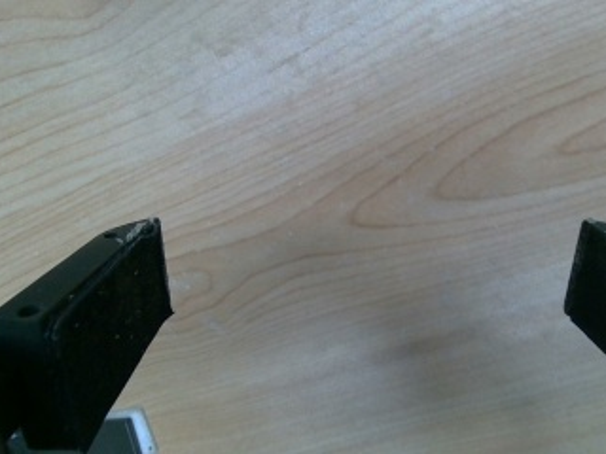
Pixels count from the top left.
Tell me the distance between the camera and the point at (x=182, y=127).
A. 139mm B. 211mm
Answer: A.
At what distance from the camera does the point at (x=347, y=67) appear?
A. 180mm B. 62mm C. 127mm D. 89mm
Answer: C.
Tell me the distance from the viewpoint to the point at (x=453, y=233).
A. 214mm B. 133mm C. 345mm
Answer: B.
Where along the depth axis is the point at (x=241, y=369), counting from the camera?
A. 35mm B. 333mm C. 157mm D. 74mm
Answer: C.
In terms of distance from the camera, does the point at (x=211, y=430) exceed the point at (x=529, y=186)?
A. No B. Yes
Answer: B.
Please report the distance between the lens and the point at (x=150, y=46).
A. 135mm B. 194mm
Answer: A.
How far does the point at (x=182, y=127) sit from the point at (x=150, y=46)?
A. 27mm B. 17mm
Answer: A.
